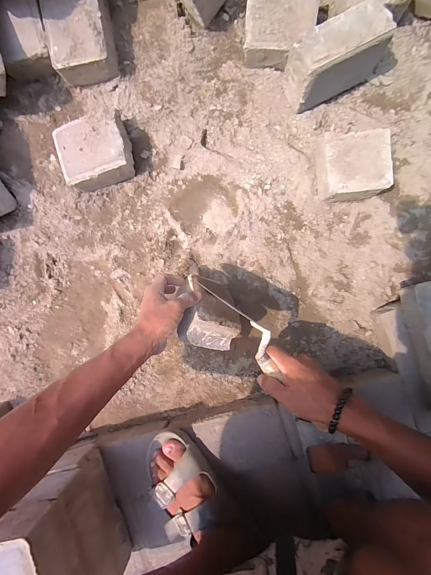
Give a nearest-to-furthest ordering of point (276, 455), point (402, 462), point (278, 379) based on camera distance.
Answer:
point (402, 462), point (278, 379), point (276, 455)

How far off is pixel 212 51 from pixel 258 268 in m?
0.420

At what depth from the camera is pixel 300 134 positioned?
510mm

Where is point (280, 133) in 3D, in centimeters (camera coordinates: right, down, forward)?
(12.1, -28.8, 51.5)

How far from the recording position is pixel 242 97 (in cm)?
52.0

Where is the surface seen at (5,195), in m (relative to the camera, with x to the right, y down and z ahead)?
(-0.428, -0.187, 0.558)

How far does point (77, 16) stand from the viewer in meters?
0.470

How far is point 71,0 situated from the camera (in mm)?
469

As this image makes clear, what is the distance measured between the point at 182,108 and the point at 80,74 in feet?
0.636

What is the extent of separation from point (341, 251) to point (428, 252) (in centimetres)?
15.2

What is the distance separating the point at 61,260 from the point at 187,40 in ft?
1.605

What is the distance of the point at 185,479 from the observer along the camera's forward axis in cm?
44.5

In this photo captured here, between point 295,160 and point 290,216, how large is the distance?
99 millimetres

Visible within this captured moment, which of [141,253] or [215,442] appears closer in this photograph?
[215,442]

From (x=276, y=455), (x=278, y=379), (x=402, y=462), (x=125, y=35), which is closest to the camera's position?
(x=402, y=462)

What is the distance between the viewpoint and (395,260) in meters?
0.502

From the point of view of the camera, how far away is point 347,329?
513mm

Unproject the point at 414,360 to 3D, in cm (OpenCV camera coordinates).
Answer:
(32.2, 11.8, 44.4)

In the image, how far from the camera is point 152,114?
0.529m

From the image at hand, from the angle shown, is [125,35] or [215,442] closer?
[215,442]

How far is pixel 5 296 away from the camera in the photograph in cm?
57.7

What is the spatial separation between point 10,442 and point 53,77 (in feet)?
2.096
